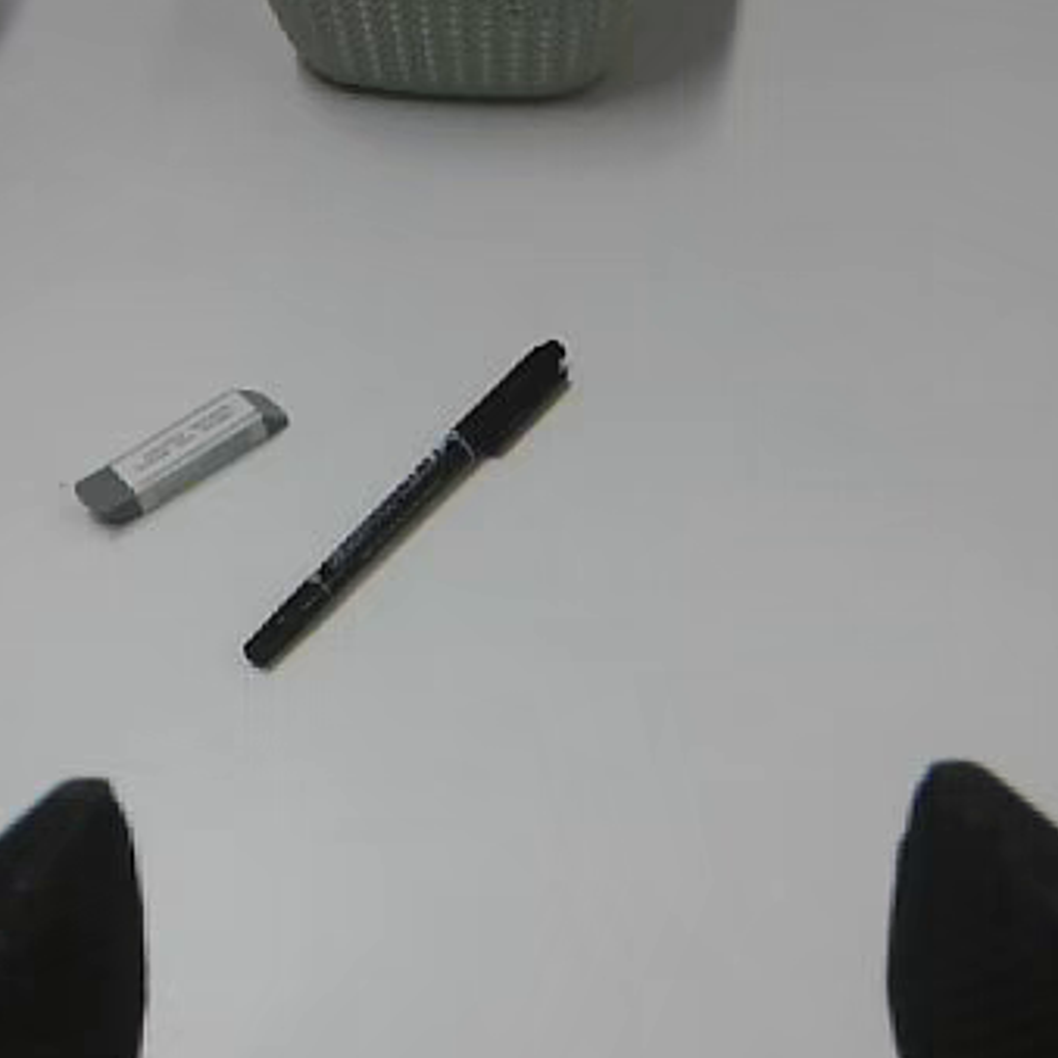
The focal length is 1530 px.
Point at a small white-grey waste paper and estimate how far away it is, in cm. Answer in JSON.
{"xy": [238, 419], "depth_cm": 44.9}
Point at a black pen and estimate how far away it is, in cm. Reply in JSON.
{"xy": [488, 429], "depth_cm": 45.0}
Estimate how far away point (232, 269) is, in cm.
49.9
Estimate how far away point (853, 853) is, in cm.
38.0
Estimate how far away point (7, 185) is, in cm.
52.2
